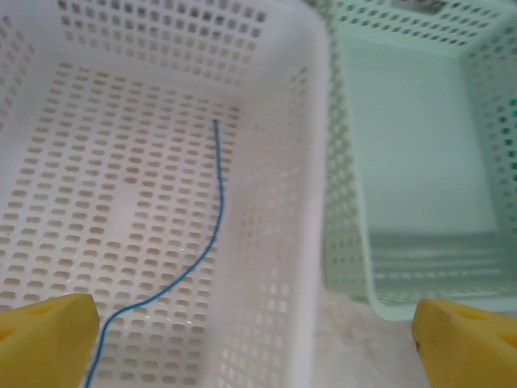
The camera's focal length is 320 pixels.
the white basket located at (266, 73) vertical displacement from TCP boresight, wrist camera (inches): up by 2
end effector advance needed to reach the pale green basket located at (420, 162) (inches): 11
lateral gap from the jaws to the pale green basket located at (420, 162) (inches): right by 8
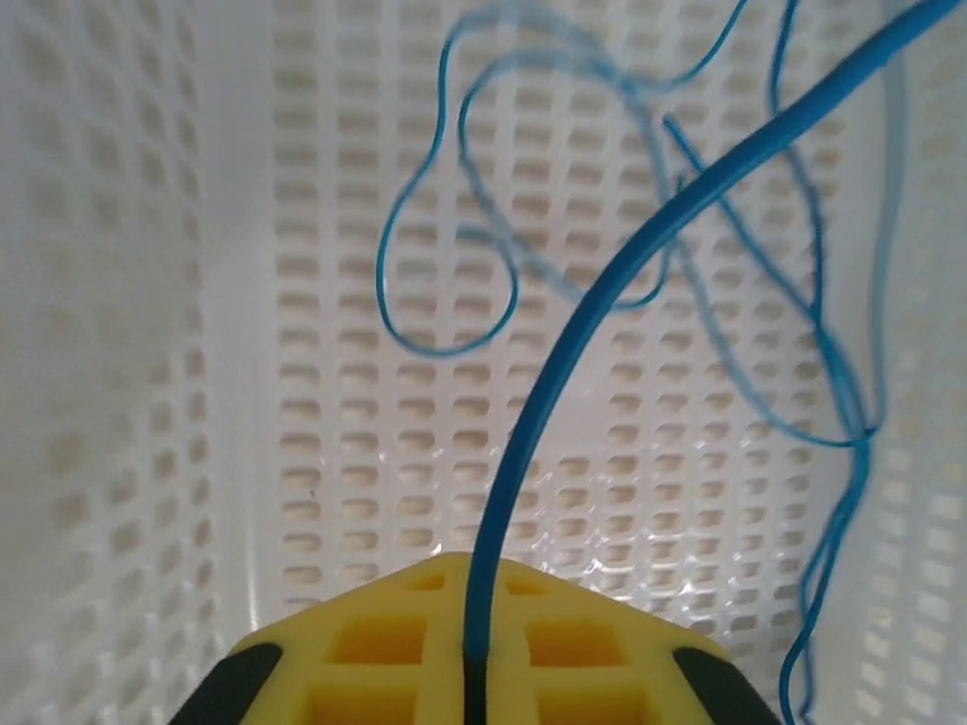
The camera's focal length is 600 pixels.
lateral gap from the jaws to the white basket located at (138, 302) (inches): left by 3
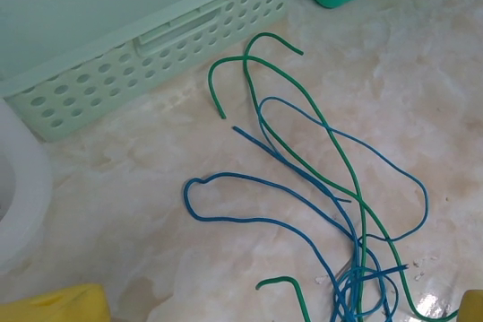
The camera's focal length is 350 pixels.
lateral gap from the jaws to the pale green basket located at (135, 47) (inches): left by 4
